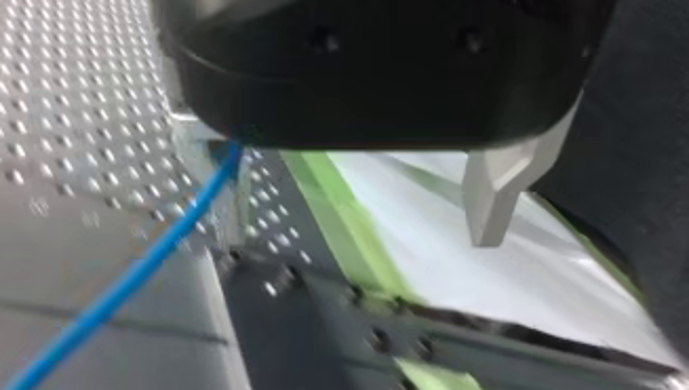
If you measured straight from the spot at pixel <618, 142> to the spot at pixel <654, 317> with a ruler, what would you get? 20.3 cm
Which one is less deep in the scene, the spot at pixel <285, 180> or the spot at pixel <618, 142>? the spot at pixel <285, 180>
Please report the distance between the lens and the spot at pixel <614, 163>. 73.6 cm
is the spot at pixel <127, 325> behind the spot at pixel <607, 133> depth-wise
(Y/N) N
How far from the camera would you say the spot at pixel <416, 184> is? 54.9 cm
